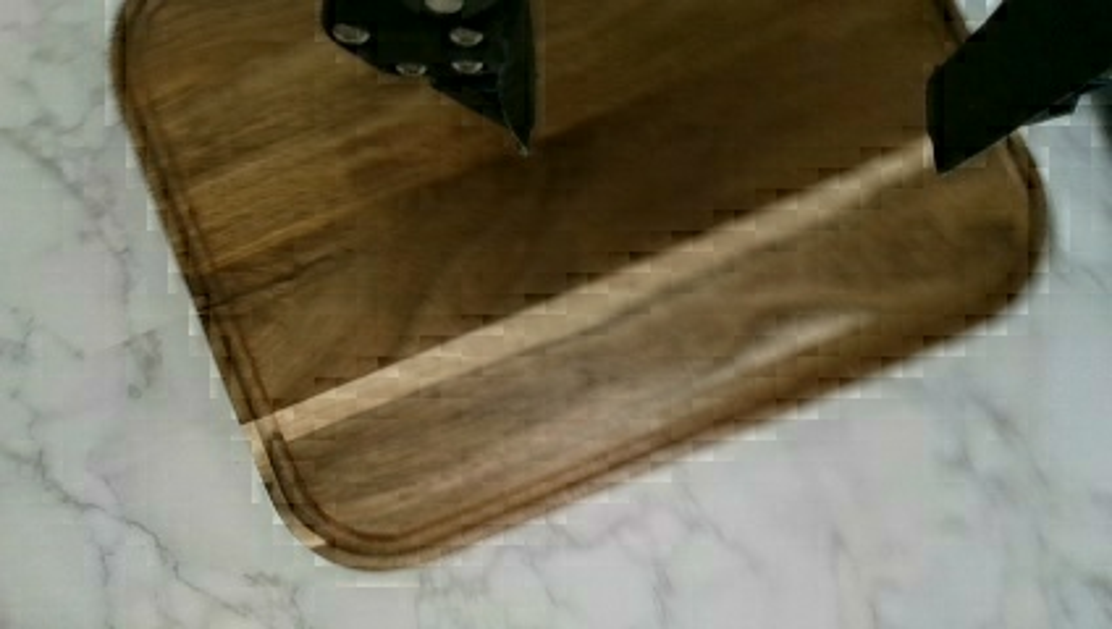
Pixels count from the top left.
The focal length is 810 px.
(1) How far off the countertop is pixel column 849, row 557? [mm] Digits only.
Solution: 0
